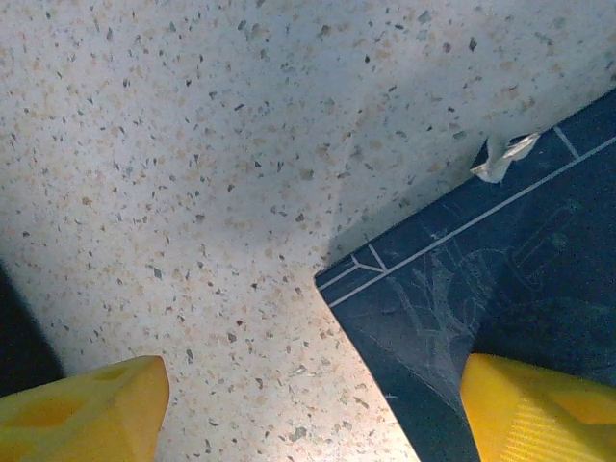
**Question:** Which way, right or left, must a person slide the dark blue book at (481, 290) in this image to put it in line with the gripper?
**Answer:** Left.

**Question:** is the white scrap at (502, 159) on the right or left of the robot hand in this shot?
**Answer:** Right.

**Question:** For the dark blue book at (481, 290) to reach the white scrap at (502, 159), which vertical direction in the image does it need to move?
**Answer:** Up.

